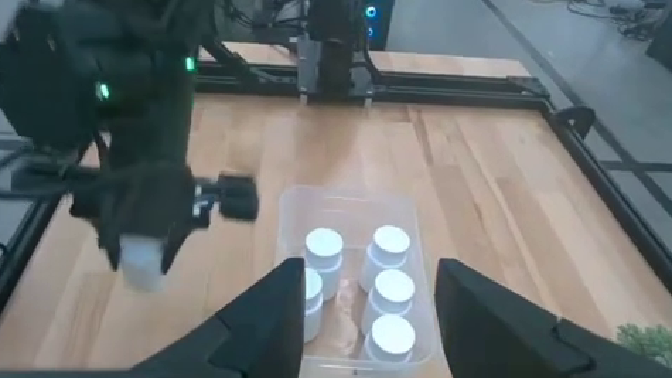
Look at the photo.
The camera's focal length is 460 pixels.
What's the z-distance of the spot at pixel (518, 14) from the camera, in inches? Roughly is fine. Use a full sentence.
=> The spot at pixel (518, 14) is at a depth of 150 in.
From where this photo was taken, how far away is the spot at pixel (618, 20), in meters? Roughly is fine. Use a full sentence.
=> In this image, the depth of the spot at pixel (618, 20) is roughly 3.96 m.
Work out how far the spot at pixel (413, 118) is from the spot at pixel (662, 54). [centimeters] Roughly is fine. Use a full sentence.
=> The 3D distance between the spot at pixel (413, 118) and the spot at pixel (662, 54) comes to 356 cm.
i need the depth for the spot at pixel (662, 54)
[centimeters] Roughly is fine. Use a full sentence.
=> The spot at pixel (662, 54) lies at roughly 338 cm from the camera.
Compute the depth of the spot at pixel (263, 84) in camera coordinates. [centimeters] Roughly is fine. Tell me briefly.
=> The spot at pixel (263, 84) sits 76 cm from the camera.
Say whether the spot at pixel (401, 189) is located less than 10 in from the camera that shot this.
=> No
